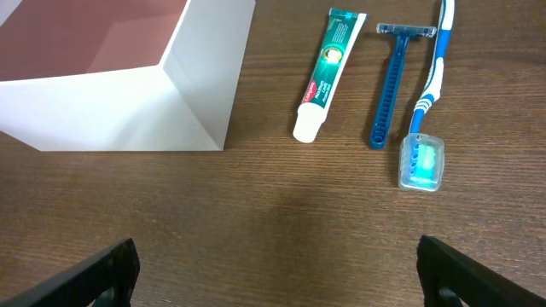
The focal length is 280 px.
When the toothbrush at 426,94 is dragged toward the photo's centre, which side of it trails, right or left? Right.
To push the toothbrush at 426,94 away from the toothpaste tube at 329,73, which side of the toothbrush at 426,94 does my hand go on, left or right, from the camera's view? Left.
